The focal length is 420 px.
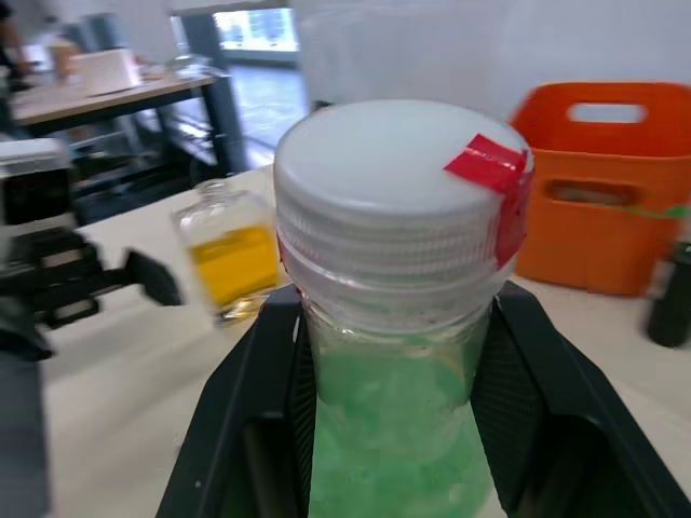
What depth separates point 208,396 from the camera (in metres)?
0.06

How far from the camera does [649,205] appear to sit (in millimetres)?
349

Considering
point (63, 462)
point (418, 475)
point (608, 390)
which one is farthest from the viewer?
point (63, 462)

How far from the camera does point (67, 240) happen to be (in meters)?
0.27

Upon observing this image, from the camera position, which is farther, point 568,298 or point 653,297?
point 568,298

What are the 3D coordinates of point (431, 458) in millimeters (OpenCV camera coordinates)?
(18, 42, 87)

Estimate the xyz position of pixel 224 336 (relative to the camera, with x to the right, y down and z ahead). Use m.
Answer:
(-0.122, 0.081, 0.420)

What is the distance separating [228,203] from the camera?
39.7 cm

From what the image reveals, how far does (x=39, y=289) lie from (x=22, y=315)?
0.071ft

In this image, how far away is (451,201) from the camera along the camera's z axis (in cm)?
5.5

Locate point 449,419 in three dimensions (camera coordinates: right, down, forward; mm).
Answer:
(20, 32, 81)

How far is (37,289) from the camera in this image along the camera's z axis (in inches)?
10.30

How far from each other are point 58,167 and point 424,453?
0.25 meters

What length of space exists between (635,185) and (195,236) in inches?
14.88

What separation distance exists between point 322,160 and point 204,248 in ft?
1.15

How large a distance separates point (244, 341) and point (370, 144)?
0.04 meters

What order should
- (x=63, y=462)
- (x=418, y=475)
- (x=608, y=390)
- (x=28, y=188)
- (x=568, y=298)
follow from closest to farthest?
1. (x=608, y=390)
2. (x=418, y=475)
3. (x=28, y=188)
4. (x=63, y=462)
5. (x=568, y=298)

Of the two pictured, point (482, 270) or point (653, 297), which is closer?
point (482, 270)

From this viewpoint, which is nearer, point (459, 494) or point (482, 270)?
point (482, 270)

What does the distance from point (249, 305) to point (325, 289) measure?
0.39m

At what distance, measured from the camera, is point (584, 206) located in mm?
366

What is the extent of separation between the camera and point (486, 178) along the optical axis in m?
0.06

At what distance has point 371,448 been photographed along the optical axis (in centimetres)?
8.4
